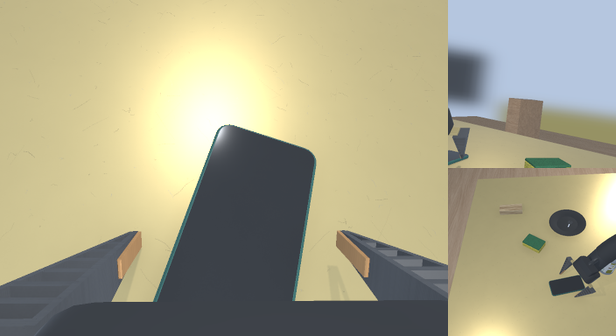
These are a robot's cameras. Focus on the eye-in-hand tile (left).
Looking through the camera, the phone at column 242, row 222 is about 16.2 cm away.
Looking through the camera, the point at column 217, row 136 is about 18.6 cm away.
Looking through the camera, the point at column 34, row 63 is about 20.3 cm away.
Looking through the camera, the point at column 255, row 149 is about 18.5 cm away.
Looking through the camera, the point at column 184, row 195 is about 17.3 cm away.
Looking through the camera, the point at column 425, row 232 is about 18.4 cm away.
